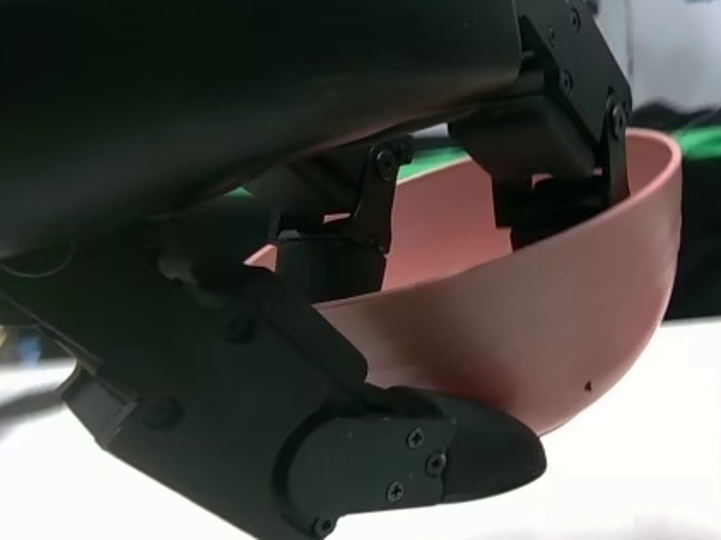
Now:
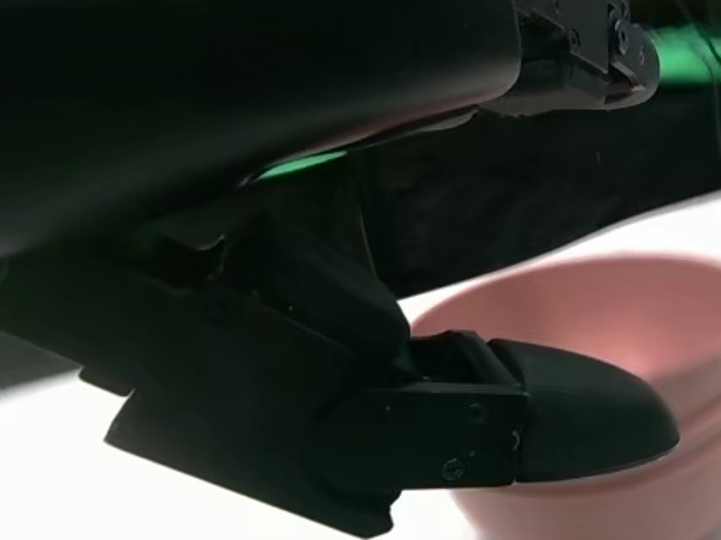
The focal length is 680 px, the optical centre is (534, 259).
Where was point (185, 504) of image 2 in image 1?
hidden
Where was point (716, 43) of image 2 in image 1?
out of view
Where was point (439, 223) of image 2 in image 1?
hidden
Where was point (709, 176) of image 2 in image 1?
out of view
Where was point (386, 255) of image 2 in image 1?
hidden
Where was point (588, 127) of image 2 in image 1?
out of view
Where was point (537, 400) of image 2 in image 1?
on the gripper
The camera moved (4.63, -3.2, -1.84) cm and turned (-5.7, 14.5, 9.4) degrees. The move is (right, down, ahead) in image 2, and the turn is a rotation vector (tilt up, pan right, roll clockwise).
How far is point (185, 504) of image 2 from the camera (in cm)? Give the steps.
In image 1: hidden, so can't triangulate
Estimated depth ≈ 30.7 cm
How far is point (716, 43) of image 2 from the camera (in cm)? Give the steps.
In image 1: out of view, so can't triangulate
Estimated depth ≈ 89.8 cm
